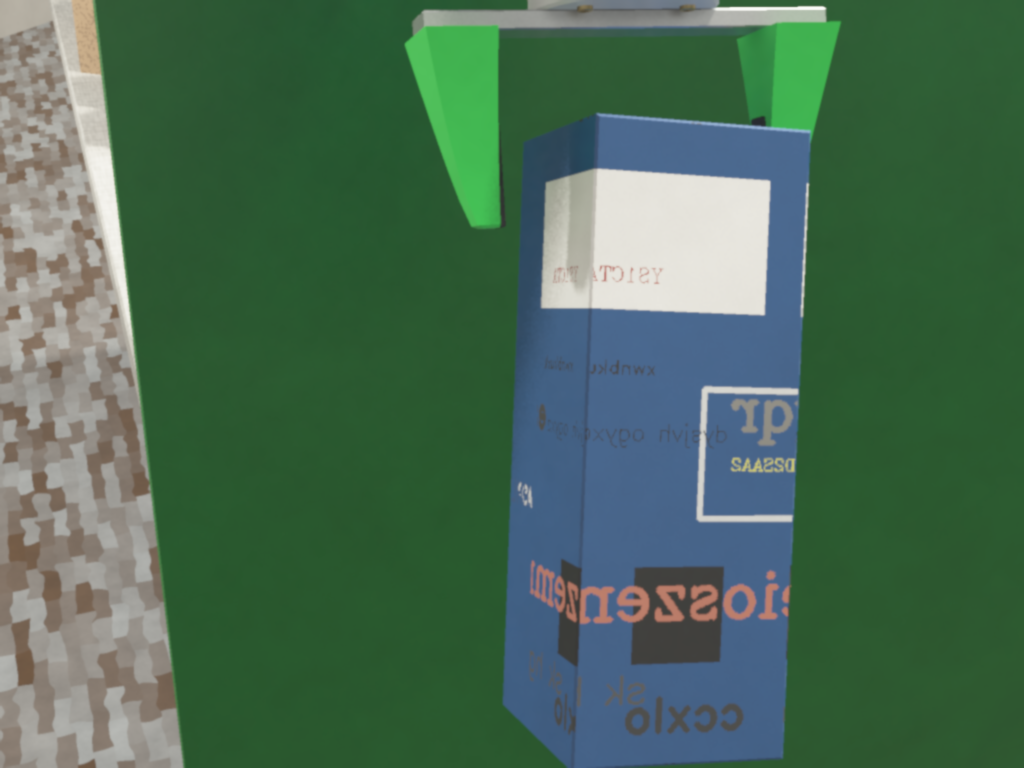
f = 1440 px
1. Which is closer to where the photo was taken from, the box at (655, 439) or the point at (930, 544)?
box at (655, 439)
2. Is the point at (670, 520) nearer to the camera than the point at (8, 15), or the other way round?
point at (670, 520)
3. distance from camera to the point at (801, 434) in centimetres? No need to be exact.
78
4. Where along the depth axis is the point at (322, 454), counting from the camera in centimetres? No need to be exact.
69
